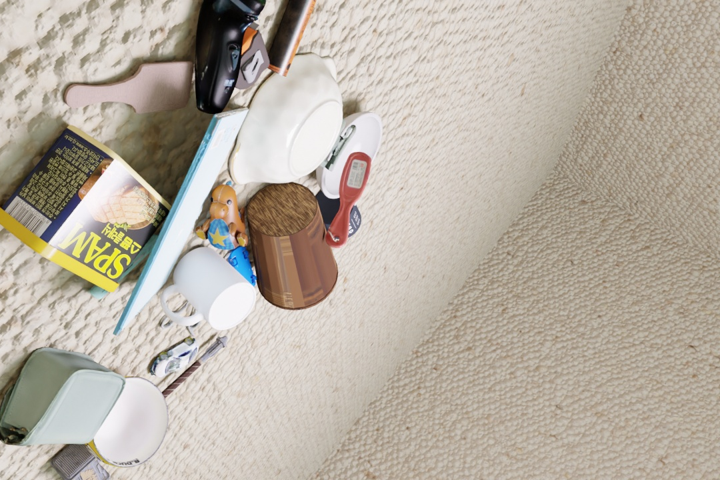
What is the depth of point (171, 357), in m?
0.917
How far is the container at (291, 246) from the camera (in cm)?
91.5
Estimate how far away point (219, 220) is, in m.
0.776
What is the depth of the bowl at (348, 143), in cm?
97.1
